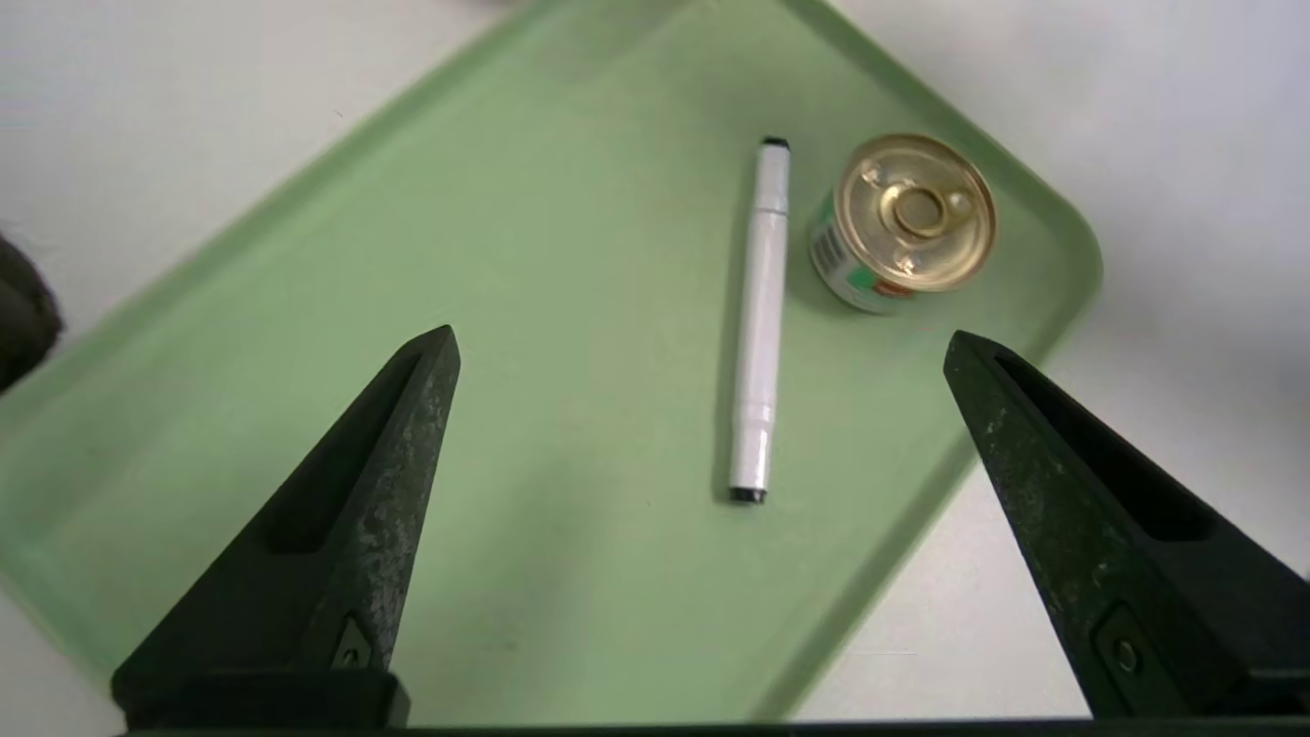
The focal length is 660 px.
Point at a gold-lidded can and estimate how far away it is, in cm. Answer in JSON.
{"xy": [906, 220], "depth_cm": 25.2}
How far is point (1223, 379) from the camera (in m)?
0.289
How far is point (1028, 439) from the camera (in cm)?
9.5
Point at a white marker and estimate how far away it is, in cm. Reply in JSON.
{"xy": [758, 316], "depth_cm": 25.6}
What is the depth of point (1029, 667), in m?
0.247
